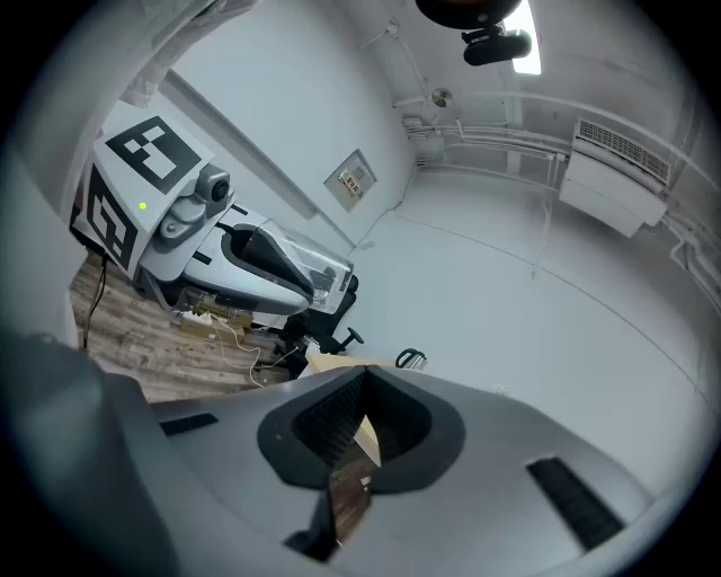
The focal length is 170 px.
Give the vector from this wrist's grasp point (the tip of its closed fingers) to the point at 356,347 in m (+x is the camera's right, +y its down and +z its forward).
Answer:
(-0.063, 0.556, 1.514)

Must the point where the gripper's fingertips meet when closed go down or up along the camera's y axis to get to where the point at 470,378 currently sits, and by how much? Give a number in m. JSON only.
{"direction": "down", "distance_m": 0.621}

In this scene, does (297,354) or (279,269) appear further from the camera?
(297,354)

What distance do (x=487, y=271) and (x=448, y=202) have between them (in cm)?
91.8

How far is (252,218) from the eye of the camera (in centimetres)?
14.2

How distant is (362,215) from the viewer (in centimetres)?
185.2

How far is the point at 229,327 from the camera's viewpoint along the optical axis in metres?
1.195

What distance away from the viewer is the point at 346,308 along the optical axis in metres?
1.674

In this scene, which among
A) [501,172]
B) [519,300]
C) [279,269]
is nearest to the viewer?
[279,269]

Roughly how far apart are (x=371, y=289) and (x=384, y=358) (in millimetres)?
721

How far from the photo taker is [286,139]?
101.7 cm

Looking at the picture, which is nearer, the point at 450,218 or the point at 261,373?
the point at 261,373

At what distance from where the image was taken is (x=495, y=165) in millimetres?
1349

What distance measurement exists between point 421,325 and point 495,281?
2.338 ft

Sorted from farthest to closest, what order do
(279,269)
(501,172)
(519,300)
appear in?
(501,172) → (519,300) → (279,269)

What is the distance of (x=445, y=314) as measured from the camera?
1.313m

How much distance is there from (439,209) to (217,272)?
2.049 m

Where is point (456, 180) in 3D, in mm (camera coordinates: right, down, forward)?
(1117, -1262, 1704)

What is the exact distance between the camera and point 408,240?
1785 millimetres

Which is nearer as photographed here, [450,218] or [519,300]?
[519,300]

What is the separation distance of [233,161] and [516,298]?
2383 mm

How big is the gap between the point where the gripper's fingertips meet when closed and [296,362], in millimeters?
1208

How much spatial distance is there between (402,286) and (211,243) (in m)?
1.592

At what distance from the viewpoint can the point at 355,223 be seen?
6.071 feet

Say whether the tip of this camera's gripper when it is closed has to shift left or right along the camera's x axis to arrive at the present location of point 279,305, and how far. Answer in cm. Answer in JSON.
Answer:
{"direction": "left", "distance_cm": 6.0}

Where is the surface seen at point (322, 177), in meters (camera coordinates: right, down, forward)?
(-0.372, -0.988, 1.374)

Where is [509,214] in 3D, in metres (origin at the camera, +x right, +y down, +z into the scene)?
(1.402, -0.685, 1.265)
